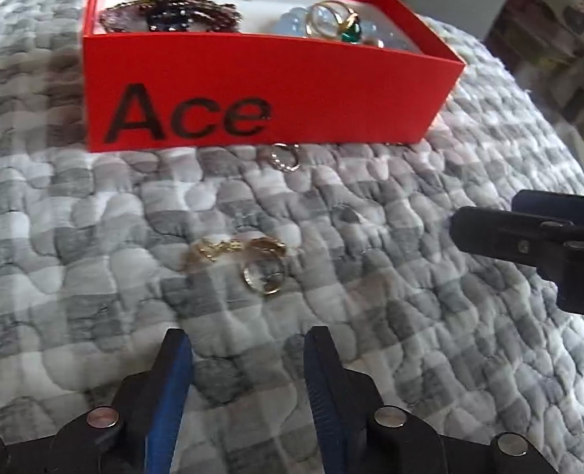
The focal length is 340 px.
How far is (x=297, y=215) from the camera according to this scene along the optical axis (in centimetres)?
17.1

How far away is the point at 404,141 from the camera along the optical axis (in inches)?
8.74

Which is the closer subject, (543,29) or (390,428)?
(390,428)

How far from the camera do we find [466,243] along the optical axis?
15.5cm

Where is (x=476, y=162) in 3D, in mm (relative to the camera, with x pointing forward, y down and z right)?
(237, -46, 117)

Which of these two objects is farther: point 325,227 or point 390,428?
point 325,227

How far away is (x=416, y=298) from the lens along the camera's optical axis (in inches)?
6.42

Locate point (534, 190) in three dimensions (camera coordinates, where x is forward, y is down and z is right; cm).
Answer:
(19.3, -2.4, 13.2)

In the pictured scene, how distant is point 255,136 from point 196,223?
5.6cm

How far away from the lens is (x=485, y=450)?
6.3cm

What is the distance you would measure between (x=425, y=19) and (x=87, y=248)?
1.315 ft

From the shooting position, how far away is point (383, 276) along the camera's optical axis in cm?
16.5

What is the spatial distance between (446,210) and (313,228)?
7.8cm

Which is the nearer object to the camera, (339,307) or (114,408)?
(114,408)

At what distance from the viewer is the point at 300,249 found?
0.528 ft

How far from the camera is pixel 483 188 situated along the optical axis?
22.3 cm

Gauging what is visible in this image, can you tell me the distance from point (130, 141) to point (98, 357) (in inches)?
3.67

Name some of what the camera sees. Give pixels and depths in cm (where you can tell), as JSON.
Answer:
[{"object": "plain ring", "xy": [264, 289]}, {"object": "red box", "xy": [262, 76], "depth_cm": 15.6}, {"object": "small beaded ring", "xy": [285, 157]}]
